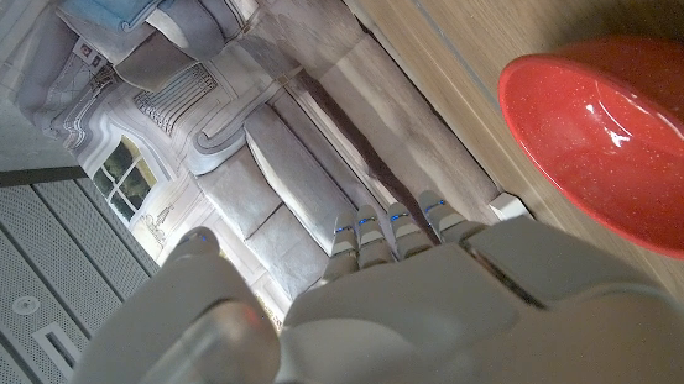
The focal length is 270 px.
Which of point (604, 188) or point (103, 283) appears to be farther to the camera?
point (103, 283)

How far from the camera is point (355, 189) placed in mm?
666

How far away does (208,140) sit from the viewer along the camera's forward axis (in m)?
0.65

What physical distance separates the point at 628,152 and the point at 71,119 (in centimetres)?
110.8

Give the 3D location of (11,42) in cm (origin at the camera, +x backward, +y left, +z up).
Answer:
(-72.4, 95.2, 39.7)

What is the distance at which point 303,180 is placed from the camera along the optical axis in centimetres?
65.2

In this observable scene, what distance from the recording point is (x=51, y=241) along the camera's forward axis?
1.18 m

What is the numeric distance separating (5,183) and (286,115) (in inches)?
60.82

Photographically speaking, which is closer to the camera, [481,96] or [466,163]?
[481,96]

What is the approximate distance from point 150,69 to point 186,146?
233 mm

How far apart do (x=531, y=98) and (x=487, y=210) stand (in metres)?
0.48

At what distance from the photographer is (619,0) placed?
0.608 ft

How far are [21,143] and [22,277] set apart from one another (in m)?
0.57

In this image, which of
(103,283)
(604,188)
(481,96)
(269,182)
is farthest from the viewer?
(103,283)

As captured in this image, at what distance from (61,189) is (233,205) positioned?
56.41 inches

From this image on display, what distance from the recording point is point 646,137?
0.23 meters

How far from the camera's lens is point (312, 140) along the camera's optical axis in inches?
25.60

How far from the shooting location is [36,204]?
1.22 m

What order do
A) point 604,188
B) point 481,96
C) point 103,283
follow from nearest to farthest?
point 604,188, point 481,96, point 103,283

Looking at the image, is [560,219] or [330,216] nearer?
[560,219]

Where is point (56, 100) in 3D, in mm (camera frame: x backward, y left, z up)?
(-737, 831, 245)

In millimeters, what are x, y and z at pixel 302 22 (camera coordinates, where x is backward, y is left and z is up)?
(-685, 101, 387)

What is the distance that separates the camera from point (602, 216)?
0.25 m
